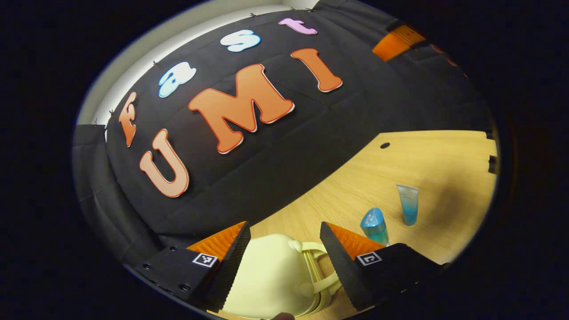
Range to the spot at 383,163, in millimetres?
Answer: ~506 millimetres.
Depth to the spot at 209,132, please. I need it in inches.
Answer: ~21 inches.
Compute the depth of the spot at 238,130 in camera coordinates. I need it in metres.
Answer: ~0.56 metres.
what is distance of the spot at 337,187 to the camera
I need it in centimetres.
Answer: ~58 centimetres.
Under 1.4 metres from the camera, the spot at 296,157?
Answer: Yes.
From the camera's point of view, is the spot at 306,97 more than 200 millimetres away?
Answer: Yes.
